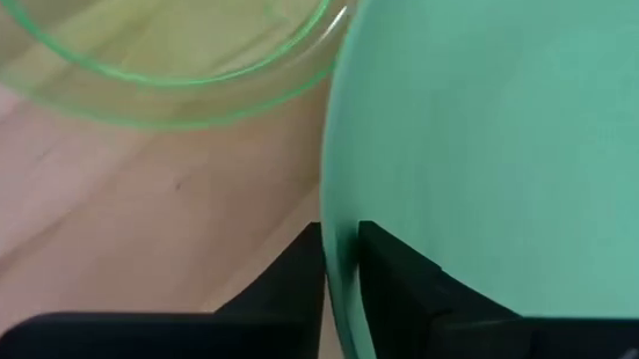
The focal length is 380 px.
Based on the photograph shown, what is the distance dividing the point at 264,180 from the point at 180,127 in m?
0.03

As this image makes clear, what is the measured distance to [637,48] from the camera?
5.11 inches

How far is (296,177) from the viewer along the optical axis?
0.12 m

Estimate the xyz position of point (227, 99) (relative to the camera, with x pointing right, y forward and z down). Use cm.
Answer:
(-3.0, 12.1, -2.6)

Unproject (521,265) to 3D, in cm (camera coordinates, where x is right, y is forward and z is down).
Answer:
(6.6, 12.6, 2.8)

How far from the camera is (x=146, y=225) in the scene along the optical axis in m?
0.12

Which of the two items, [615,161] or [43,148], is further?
[615,161]

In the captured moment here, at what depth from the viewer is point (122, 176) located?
0.11 metres

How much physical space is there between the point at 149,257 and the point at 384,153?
0.08m

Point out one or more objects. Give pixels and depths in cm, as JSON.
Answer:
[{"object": "lime plate", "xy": [161, 39], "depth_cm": 11.9}]

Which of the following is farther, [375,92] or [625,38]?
[625,38]

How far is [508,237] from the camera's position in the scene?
0.12 m

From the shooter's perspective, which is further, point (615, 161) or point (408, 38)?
point (615, 161)

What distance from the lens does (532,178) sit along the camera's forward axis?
127mm

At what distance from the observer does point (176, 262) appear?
0.378 feet

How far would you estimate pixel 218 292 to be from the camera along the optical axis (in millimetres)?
117

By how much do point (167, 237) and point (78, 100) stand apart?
5.2 centimetres
